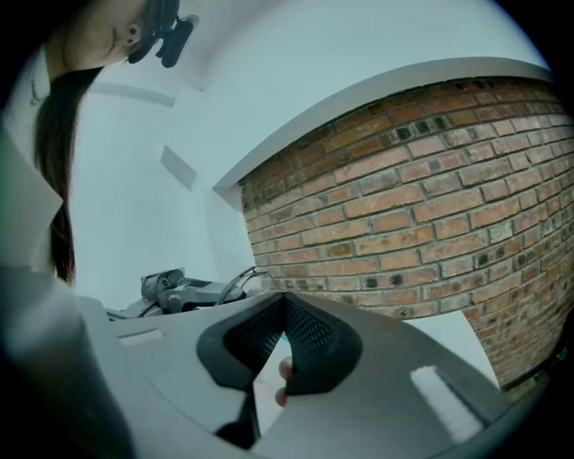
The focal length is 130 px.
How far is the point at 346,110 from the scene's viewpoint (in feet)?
1.04

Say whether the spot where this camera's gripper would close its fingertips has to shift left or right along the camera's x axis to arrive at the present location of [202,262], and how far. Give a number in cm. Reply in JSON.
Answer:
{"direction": "left", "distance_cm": 37.0}

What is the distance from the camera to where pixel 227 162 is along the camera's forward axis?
487 mm

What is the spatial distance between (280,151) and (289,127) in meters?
0.18

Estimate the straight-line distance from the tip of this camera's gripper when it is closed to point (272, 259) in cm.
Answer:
50.6

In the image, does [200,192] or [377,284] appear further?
[200,192]

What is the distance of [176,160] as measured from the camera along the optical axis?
0.52m

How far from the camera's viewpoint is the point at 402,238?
314 mm

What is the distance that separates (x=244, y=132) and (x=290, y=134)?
176mm

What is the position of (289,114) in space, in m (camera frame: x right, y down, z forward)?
(0.005, -0.323, 0.312)

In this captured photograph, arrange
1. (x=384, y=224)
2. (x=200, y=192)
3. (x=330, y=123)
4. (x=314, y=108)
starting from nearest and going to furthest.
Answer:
(x=314, y=108) → (x=384, y=224) → (x=330, y=123) → (x=200, y=192)

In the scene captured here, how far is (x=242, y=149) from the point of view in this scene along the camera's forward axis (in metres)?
0.43

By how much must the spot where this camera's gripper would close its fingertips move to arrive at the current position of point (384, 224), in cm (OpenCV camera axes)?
(28.6, -6.7, 23.5)

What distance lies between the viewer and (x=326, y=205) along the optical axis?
43.9 cm

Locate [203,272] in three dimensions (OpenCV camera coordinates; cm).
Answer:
(-37.1, 19.3, 52.6)

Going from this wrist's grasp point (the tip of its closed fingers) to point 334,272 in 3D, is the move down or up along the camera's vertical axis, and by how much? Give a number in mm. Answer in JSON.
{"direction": "down", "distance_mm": 96}

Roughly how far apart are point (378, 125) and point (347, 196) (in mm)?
259

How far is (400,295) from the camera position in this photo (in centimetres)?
31.6

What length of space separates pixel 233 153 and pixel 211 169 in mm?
184

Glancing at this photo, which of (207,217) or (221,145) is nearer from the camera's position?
(221,145)

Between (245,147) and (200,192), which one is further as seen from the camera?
(200,192)

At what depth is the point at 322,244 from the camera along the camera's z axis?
456 millimetres

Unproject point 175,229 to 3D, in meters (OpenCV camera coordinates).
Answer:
(-0.482, -0.001, 0.485)

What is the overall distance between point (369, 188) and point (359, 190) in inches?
1.28

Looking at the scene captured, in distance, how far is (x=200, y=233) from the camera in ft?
1.81

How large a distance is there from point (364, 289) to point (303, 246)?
0.839 feet

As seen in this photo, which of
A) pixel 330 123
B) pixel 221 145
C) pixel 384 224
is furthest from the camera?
pixel 221 145
